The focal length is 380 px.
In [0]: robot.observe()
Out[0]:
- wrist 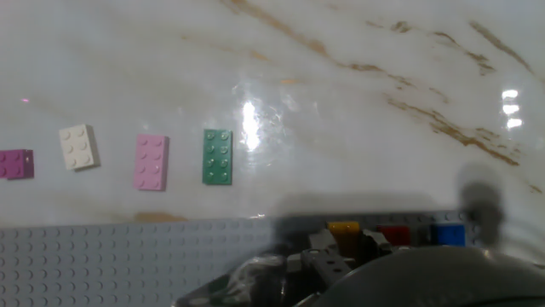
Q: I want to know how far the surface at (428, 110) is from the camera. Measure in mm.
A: 238 mm, roughly.
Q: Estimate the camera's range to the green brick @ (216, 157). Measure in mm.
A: 225 mm.
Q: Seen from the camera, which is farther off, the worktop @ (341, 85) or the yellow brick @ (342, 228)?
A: Probably the worktop.
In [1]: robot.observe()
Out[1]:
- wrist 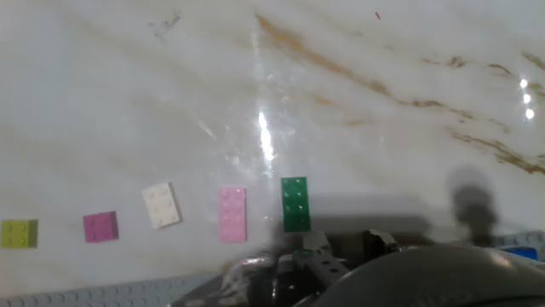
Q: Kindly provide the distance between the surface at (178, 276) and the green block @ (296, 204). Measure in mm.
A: I'd say 84 mm.
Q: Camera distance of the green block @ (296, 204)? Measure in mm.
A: Estimated at 235 mm.
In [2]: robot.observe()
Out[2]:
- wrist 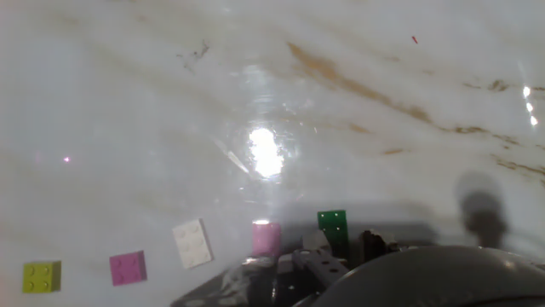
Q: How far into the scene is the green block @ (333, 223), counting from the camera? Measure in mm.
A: Around 223 mm.
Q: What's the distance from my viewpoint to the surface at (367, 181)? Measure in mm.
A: The surface at (367, 181) sits about 231 mm away.
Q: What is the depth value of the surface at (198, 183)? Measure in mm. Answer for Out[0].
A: Somewhere near 232 mm.
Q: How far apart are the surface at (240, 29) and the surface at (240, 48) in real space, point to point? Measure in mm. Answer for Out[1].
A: 12 mm
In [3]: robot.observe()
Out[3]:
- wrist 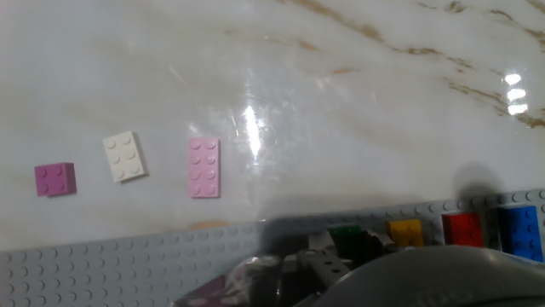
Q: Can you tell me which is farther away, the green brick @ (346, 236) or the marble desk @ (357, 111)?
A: The marble desk is further.
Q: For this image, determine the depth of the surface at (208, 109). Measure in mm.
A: Close to 217 mm.
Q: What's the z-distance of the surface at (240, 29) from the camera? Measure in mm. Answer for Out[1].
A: About 247 mm from the camera.
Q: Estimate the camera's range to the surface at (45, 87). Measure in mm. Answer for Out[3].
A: Somewhere near 214 mm.
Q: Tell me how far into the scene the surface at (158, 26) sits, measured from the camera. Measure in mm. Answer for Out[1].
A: I'd say 246 mm.
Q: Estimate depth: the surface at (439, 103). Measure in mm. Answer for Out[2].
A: About 236 mm from the camera.
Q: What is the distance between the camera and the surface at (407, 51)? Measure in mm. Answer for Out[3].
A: The surface at (407, 51) sits about 224 mm away.
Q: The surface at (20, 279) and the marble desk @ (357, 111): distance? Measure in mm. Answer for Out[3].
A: Estimated: 205 mm.
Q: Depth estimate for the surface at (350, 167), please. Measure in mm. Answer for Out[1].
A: Its depth is about 243 mm.
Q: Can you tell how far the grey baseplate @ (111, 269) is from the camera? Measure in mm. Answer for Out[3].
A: Around 208 mm.
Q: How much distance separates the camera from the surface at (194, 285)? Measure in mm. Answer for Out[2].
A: Its depth is about 223 mm.
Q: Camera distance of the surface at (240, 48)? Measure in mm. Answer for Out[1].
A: Close to 246 mm.
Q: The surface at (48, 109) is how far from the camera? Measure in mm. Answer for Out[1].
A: 241 mm, roughly.
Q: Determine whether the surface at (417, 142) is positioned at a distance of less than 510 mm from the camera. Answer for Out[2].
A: yes
